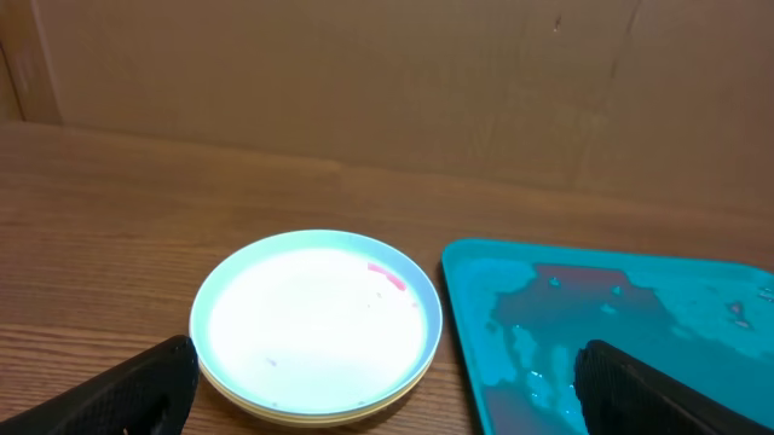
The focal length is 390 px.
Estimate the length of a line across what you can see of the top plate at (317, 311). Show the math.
True span ~ 17.7 cm
Opposite edges: (189, 328), (442, 328)
Apparent span = 442 - 189 = 253 px
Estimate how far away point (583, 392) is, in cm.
9.3
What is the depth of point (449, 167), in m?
0.62
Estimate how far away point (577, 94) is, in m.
0.57
